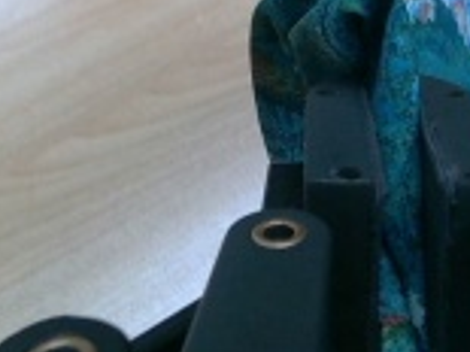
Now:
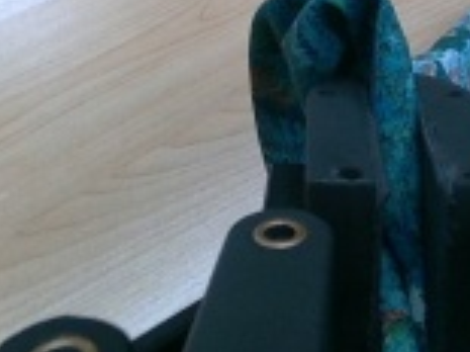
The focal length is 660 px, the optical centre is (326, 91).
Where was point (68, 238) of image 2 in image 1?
out of view
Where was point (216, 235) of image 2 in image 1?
[140, 241]
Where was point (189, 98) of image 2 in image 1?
[109, 78]
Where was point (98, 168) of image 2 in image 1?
out of view
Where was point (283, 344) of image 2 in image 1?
on the gripper
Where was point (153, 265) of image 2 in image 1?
[56, 281]
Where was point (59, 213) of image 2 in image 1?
out of view
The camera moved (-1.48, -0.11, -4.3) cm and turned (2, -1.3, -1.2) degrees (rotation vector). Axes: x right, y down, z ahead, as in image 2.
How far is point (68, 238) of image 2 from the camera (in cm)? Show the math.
Same point in image 1: out of view, so can't triangulate
Depth ≈ 24.2 cm
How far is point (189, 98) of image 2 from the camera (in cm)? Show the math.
Same point in image 1: (109, 78)
Lens distortion: small
Without the rotation = (109, 78) rotated by (-2, 1.3, 1.2) degrees = (126, 97)
Parallax in x = 126 − 189 = -63 px
Pixels from centre = 126 − 326 = -200 px
Depth = (focal length × move right − pixels from centre × move ahead) / parallax = (660 × (-1.48) − (-200) × (-4.3)) / (-63) = (-976.8 − 860) / (-63) = -1836.8 / (-63) = 29.2 cm
